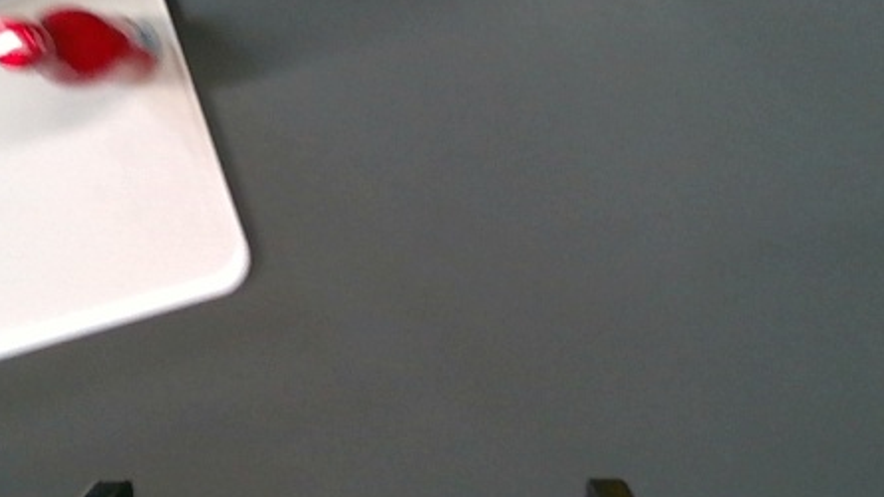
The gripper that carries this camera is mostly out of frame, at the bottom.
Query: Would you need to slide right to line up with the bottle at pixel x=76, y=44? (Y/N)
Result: N
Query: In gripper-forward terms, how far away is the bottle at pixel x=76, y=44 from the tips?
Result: 314 mm
